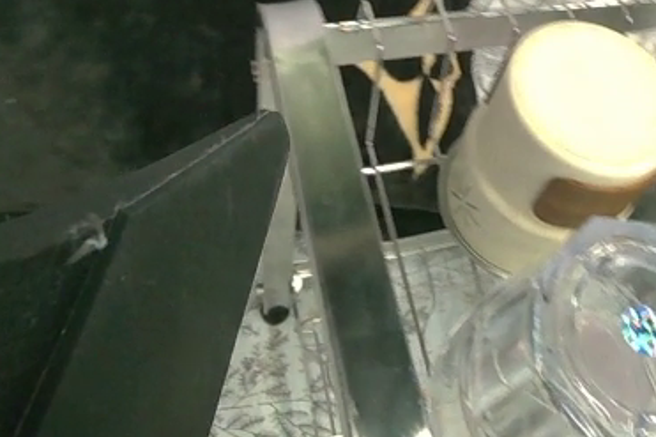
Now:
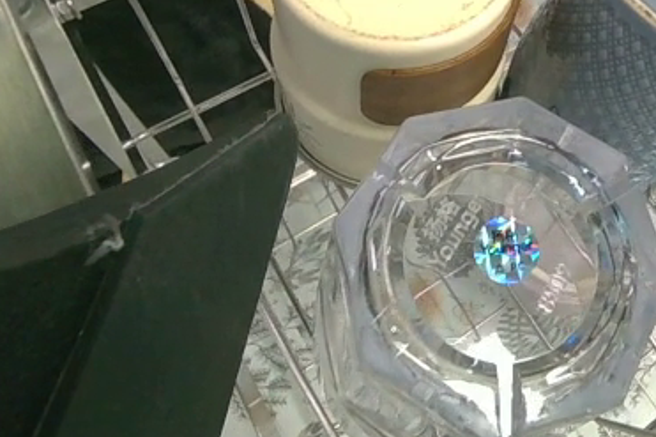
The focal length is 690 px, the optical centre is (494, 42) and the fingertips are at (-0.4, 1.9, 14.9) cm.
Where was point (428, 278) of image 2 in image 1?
[589, 332]
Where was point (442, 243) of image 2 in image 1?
[602, 311]
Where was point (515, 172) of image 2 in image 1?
out of view
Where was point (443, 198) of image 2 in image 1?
[608, 280]
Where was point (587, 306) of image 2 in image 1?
out of view
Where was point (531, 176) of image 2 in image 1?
out of view
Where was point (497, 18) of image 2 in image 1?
[654, 167]
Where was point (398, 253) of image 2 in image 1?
[571, 308]
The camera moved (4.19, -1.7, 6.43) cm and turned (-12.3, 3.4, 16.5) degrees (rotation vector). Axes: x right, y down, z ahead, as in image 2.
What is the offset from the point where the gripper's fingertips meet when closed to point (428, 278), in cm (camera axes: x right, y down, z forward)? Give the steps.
Same point in image 1: (589, 332)
Lens distortion: small
Corrected for the turn = (589, 332) rotated by (12.3, -3.4, -16.5) degrees = (596, 140)
Disparity in x = 596 - 428 = 168 px
Pixels from centre = 596 - 494 = 102 px
Depth = (focal length * move right - pixels from centre * move ahead) / disparity = (690 * 4.19 - 102 * 6.43) / 168 = (2891.1 - 655.86) / 168 = 2235.24 / 168 = 13.3 cm
Right of the camera = (x - centre x) * depth / focal length = (428 - 494) * 13.3 / 690 = -1.3 cm
Down from the camera = (y - centre y) * depth / focal length = (278 - 42) * 13.3 / 690 = 4.5 cm
From the fingertips = (right, down, depth) - fingertips = (-1.3, 4.5, 13.3) - (-0.4, 1.9, 14.9) = (-0.9, 2.6, -1.6) cm
Between the fingers? maybe
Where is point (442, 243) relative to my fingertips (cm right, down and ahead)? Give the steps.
Same point in image 1: (602, 311)
Lens distortion: small
Corrected for the turn = (602, 311) rotated by (12.3, -3.4, -16.5) degrees = (603, 119)
Disparity in x = 603 - 442 = 161 px
Pixels from centre = 603 - 494 = 109 px
Depth = (focal length * move right - pixels from centre * move ahead) / disparity = (690 * 4.19 - 109 * 6.43) / 161 = (2891.1 - 700.87) / 161 = 2190.23 / 161 = 13.6 cm
Right of the camera = (x - centre x) * depth / focal length = (442 - 494) * 13.6 / 690 = -1.0 cm
Down from the camera = (y - centre y) * depth / focal length = (243 - 42) * 13.6 / 690 = 4.0 cm
From the fingertips = (right, down, depth) - fingertips = (-1.0, 4.0, 13.6) - (-0.4, 1.9, 14.9) = (-0.6, 2.1, -1.3) cm
Between the fingers? yes
